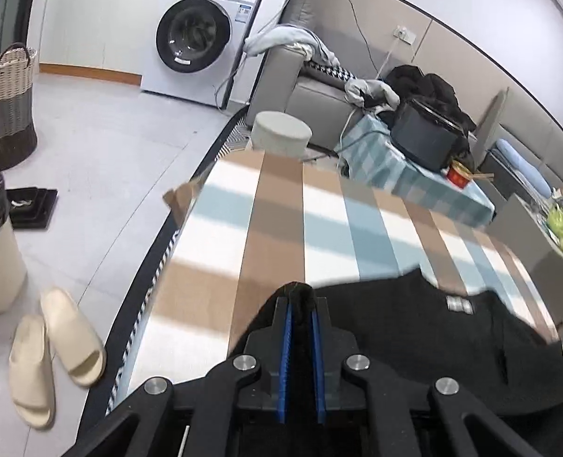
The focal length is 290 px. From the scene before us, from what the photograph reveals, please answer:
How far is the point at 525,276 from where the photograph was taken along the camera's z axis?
50.9 cm

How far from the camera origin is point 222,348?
0.223m

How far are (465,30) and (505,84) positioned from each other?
2.266 feet

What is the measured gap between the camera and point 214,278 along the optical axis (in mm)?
276

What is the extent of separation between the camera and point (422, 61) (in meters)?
2.061

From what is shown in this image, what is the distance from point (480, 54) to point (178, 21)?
262.6 cm

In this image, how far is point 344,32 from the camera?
200.5 cm

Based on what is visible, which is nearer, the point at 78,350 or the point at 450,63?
the point at 78,350

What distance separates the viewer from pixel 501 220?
98.3 centimetres

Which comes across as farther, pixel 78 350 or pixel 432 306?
pixel 78 350

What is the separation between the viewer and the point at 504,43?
173.6 centimetres

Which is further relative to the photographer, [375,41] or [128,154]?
[375,41]

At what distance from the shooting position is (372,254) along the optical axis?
0.378 metres

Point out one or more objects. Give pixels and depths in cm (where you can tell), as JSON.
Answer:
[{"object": "small black garment", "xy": [473, 349], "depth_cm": 26.6}, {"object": "white stool", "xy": [281, 131], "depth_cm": 138.0}, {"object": "white neck label", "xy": [458, 303]}, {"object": "black appliance", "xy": [426, 134], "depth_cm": 99.5}, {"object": "striped table", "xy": [291, 213], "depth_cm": 38.7}]

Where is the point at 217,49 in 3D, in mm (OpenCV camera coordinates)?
(-439, -1169, 1605)

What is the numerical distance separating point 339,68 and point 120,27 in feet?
5.816

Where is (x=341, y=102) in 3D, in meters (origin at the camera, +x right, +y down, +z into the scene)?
(0.342, -0.744, 1.560)

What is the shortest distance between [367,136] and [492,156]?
1.808 metres
